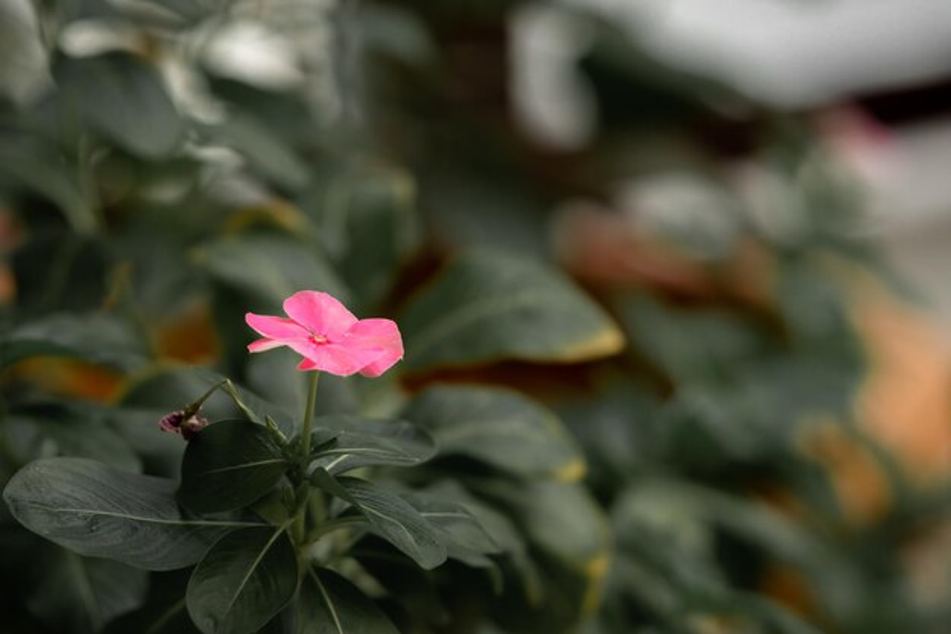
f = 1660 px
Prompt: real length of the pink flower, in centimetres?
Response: 3.9 centimeters

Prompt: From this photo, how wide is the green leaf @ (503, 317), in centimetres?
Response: 3.6 centimeters

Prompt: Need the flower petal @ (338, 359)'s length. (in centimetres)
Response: 2.0 centimeters

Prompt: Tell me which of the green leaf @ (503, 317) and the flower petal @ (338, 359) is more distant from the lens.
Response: the green leaf

